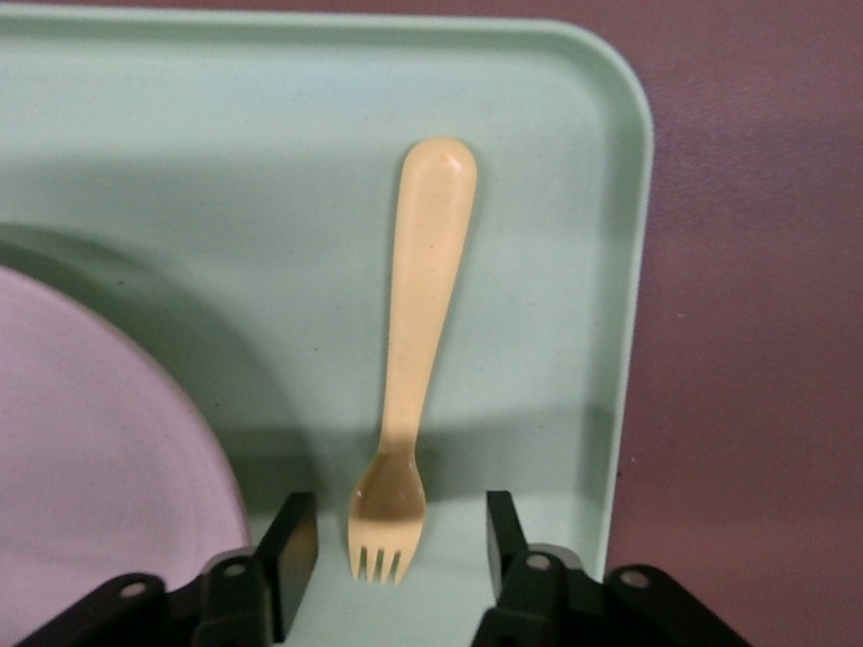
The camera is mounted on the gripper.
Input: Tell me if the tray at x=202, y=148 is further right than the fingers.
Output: no
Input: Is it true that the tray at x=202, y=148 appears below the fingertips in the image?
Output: no
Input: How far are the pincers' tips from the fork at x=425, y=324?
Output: 0.061 m
